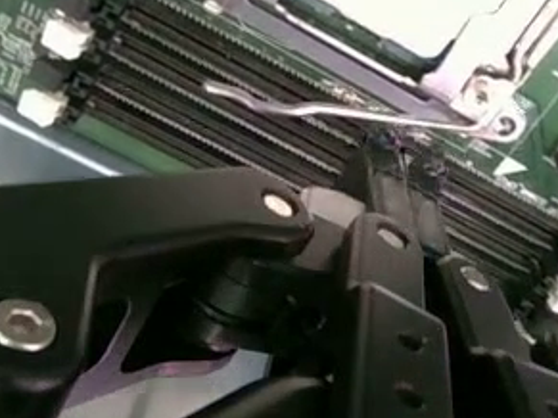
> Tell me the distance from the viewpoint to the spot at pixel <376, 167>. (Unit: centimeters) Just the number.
14.7
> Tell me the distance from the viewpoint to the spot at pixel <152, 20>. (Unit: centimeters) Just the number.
18.9
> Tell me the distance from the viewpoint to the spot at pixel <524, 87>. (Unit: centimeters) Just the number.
18.9
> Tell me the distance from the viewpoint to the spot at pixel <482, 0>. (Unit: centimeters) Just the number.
17.3
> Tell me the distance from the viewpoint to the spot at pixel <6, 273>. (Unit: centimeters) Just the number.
7.8
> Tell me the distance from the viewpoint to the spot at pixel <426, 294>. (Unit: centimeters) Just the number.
12.0
